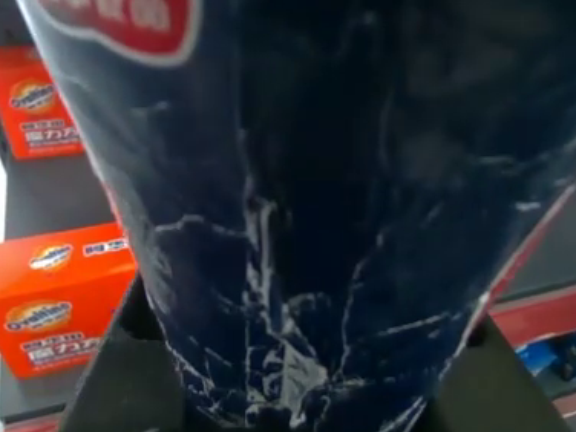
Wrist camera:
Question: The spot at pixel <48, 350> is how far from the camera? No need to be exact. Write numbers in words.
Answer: Thirty-two centimetres.

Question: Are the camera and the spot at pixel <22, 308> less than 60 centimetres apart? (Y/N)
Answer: Y.

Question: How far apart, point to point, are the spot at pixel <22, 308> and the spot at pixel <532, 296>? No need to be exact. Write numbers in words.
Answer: Forty-one centimetres.

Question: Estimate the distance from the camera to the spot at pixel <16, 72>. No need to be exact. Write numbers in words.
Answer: Forty centimetres.

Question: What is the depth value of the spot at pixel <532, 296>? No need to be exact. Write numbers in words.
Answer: Forty-seven centimetres.

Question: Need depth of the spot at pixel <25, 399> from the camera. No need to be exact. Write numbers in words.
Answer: Thirty-four centimetres.

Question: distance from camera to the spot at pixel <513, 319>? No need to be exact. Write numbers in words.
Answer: Forty-six centimetres.

